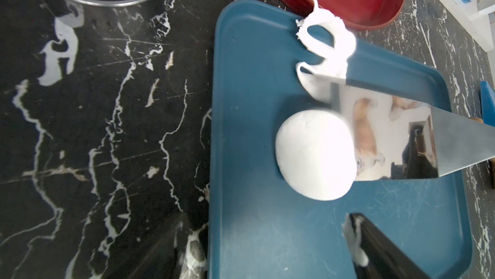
Up or down in image to aim the gripper at the blue tray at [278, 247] = down
tool tip to the blue tray along axis (inches) = 1.0
left or right from the gripper to the small round white dumpling wrapper = right
TCP to the small round white dumpling wrapper along tool axis (inches) = 2.2
